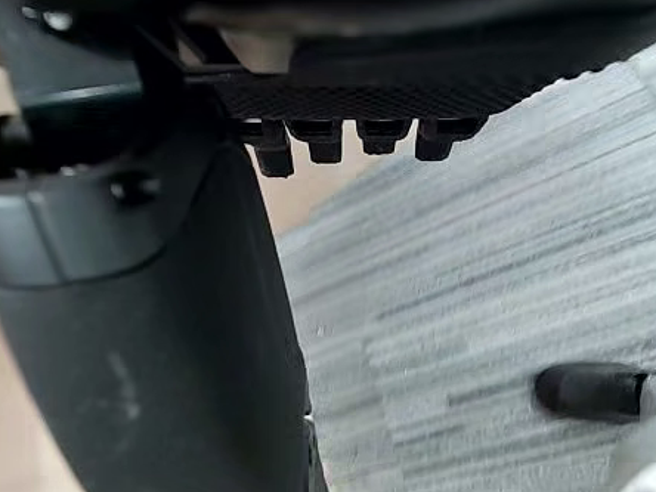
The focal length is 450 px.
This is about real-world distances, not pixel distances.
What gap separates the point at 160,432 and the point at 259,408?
0.014m

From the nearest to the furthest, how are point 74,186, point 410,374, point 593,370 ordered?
point 74,186 → point 593,370 → point 410,374

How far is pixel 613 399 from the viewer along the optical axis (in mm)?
470

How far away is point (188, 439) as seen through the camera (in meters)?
0.065

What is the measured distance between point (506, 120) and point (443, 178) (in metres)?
0.120

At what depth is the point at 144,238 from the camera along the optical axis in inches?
2.02

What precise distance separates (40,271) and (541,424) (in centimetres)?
59.4

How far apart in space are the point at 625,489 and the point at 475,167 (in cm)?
50.3

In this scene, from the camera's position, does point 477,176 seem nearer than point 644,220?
No

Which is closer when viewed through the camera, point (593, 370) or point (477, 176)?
point (593, 370)

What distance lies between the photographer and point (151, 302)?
5.4 centimetres

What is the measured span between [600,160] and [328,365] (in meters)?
0.477

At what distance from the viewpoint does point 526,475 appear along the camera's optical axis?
1.702 feet

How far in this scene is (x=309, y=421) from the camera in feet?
0.315

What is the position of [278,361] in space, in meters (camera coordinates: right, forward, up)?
(-0.008, 0.075, -0.019)

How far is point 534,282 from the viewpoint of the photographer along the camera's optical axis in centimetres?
56.7

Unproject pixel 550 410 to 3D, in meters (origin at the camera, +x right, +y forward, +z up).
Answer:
(0.266, 0.518, -0.197)

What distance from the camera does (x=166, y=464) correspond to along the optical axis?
0.219 feet

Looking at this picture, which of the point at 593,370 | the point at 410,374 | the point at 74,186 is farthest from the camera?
the point at 410,374

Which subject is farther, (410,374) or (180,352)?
(410,374)

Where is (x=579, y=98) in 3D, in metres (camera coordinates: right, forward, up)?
(0.346, 0.598, 0.204)

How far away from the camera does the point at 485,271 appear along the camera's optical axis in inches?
23.71

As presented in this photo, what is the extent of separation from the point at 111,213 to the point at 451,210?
0.635 metres
